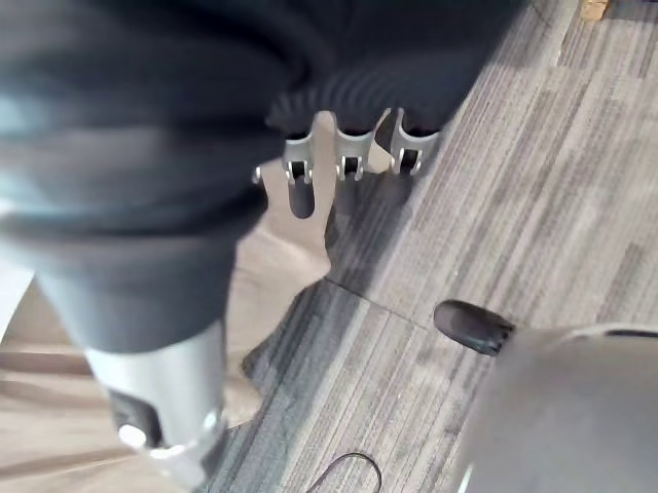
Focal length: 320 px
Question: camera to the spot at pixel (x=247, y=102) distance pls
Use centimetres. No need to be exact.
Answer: 5 cm

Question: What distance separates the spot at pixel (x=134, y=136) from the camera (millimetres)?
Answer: 48 mm

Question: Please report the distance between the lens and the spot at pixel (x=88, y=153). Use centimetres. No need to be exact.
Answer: 5 cm

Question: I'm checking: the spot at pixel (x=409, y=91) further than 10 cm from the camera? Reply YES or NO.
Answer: NO

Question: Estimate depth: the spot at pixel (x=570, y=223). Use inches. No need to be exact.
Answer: 23 in

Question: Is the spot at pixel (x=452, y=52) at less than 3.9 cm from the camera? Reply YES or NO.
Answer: NO

